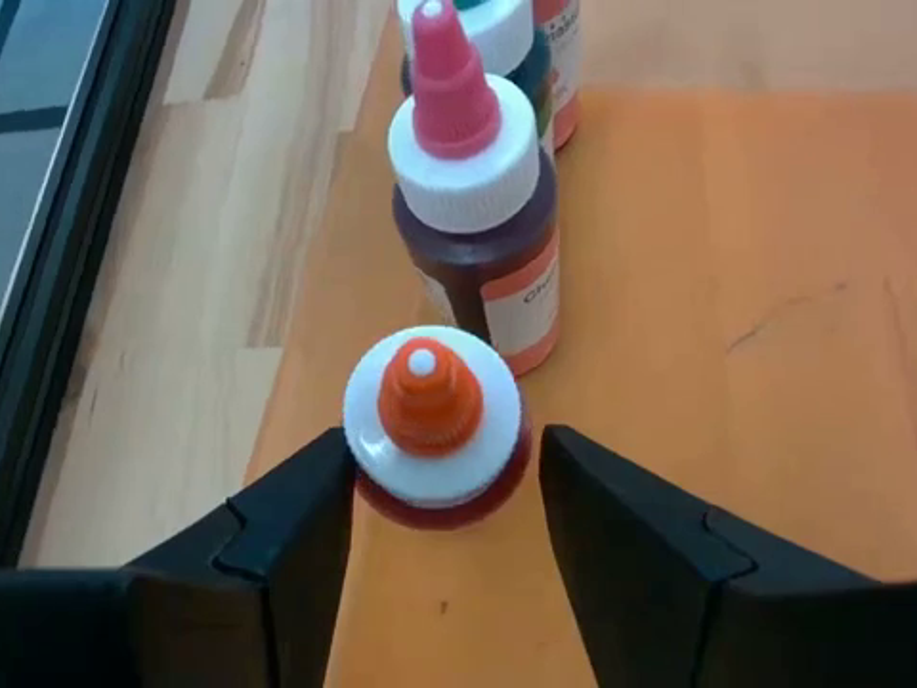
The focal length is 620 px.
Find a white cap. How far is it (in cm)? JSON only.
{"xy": [426, 480], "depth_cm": 8.7}
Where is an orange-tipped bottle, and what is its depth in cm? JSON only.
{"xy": [436, 417], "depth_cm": 8.5}
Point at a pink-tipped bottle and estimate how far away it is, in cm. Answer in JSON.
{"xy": [474, 201], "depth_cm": 12.0}
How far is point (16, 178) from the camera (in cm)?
122.9
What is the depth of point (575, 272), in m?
0.196
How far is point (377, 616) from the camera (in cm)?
17.5
